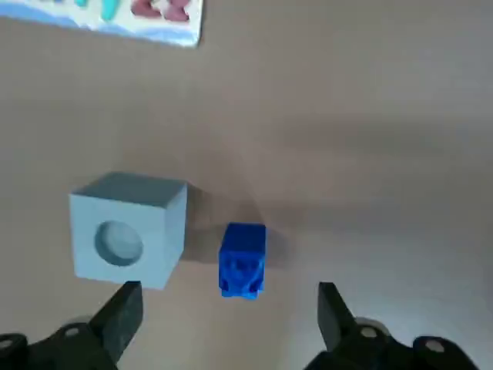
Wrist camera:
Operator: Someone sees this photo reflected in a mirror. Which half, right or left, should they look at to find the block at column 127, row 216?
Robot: right
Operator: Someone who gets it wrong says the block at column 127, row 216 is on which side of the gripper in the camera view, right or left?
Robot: right
